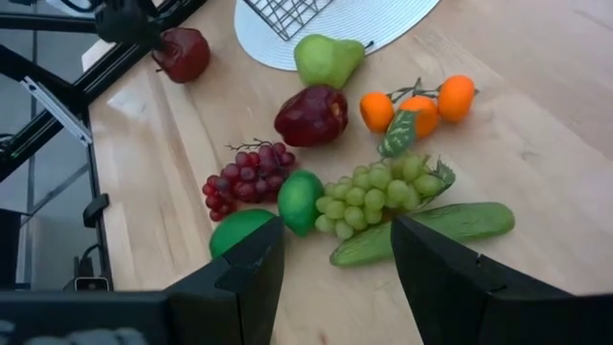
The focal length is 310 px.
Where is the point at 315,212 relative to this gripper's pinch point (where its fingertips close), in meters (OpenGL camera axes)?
(-0.002, -0.021, -0.210)

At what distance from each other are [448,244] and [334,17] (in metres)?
0.435

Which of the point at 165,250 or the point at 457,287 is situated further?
the point at 165,250

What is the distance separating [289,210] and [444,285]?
252 mm

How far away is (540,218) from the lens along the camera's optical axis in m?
0.264

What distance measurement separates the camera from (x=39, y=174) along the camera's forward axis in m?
2.255

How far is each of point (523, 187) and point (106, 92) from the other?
0.732 meters

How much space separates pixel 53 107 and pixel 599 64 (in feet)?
2.634

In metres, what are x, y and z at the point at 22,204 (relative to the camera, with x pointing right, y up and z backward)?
(-2.051, -0.219, -2.204)

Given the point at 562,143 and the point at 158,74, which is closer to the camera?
the point at 562,143

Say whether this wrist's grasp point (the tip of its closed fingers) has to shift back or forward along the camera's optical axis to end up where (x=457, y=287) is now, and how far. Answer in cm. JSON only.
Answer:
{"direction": "back", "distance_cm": 4.3}

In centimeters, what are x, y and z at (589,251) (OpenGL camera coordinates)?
(22.4, -6.2, -24.4)

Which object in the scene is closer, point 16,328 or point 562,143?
point 16,328

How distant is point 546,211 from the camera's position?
265 millimetres

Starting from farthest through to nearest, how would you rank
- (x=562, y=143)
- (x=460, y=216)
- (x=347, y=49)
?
(x=347, y=49) > (x=562, y=143) > (x=460, y=216)

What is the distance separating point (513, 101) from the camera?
1.005ft

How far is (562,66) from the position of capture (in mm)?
298

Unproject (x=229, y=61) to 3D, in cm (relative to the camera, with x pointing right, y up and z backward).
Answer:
(-12.9, 18.5, -50.8)

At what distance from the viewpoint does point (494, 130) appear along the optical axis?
0.999ft

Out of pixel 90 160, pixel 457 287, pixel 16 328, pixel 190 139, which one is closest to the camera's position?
pixel 16 328

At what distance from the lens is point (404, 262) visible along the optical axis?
9.3 cm

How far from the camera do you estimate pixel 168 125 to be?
516 mm

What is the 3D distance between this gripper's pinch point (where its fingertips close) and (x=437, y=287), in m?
0.041

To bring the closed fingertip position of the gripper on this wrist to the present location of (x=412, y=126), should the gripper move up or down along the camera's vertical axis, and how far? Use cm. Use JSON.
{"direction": "up", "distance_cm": 6.3}

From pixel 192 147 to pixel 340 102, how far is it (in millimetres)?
255

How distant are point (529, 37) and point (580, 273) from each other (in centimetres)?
23.5

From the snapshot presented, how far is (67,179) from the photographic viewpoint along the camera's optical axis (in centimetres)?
208.6
